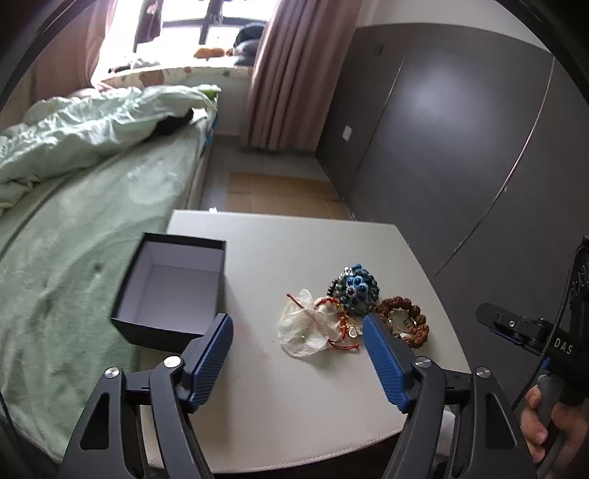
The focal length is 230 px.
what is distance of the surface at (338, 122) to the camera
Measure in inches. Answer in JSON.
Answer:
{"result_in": 52}
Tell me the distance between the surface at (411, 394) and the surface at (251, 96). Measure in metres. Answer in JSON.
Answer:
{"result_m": 1.61}
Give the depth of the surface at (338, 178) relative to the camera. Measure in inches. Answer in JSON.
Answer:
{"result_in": 54}
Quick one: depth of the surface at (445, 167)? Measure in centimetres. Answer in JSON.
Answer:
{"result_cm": 62}
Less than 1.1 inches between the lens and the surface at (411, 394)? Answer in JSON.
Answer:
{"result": false}
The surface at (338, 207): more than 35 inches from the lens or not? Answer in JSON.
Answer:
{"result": true}
